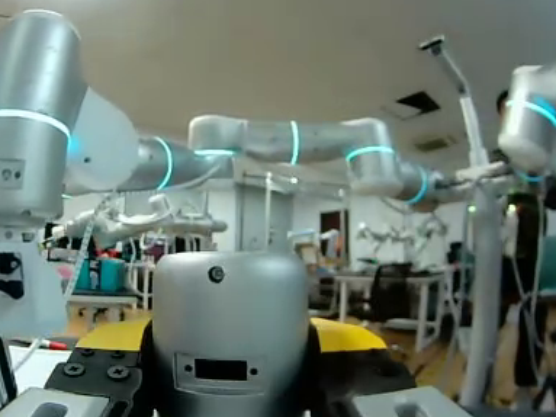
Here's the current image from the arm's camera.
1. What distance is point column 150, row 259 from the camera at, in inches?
Roughly 184 in from the viewpoint.
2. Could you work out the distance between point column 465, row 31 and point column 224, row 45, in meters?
~2.03 m
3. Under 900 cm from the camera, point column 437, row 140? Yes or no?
Yes.
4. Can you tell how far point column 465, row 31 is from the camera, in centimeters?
It's about 182 cm away.
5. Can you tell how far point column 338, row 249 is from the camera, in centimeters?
Roughly 561 cm.
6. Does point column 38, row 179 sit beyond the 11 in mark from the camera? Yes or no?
No.
